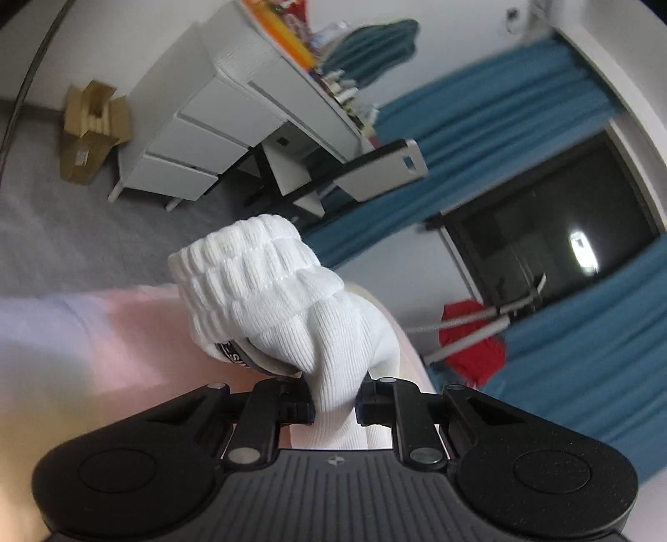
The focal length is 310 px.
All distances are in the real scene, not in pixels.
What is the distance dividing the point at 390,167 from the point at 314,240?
2.847ft

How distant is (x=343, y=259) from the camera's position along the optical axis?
1967 millimetres

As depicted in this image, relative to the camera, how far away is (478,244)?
1.811m

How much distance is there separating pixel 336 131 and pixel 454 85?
1.066 m

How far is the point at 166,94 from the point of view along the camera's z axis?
2.584 feet

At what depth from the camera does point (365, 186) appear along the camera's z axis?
1370mm

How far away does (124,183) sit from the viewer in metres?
0.884

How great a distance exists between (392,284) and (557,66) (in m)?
1.991

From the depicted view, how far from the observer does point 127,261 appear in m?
0.949

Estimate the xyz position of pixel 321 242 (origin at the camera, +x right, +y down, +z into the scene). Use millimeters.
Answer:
(-84, -299, 1992)

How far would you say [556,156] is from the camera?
59.86 inches

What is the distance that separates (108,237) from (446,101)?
1990mm

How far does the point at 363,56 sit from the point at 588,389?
229.4 centimetres

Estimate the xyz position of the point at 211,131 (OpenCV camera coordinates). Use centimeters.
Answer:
(-42.5, -54.4, 91.3)

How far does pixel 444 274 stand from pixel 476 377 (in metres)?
0.676

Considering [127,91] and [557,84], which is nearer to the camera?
[127,91]

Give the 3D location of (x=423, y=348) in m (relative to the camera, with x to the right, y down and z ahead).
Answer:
(0.495, 0.328, 1.665)

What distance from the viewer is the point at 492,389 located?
156.3 centimetres

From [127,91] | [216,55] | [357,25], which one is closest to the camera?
[216,55]

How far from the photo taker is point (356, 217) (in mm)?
1895

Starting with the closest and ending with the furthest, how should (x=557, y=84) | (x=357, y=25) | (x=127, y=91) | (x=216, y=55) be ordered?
(x=216, y=55) → (x=127, y=91) → (x=357, y=25) → (x=557, y=84)

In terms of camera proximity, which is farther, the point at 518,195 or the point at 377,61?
the point at 518,195

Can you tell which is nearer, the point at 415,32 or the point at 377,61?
the point at 415,32
